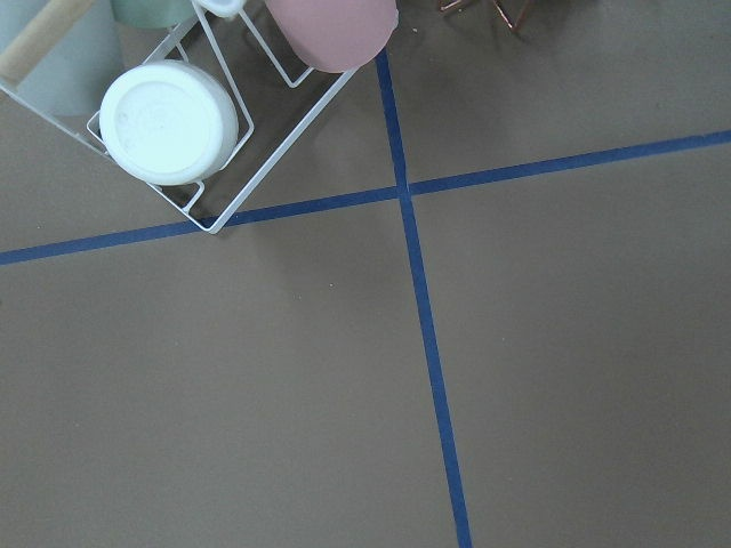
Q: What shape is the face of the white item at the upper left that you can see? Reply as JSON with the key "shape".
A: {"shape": "round"}
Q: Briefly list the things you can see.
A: Wire rack, cup-like items, wooden rod, blue lines, thin reddish-brown pieces
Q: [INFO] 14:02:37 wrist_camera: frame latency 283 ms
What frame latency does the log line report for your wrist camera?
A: The log line reports a frame latency of 283 ms.
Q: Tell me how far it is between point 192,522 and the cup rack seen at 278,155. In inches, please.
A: 11.3 in
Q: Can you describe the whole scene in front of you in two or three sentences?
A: I'm looking down at a grey-brown surface crossed by two blue lines. At the upper left, a white wire rack holds several rounded items, including a pink one and a white one, with a wooden rod nearby. Most of the surface is empty, apart from some thin reddish-brown pieces at the top right edge.
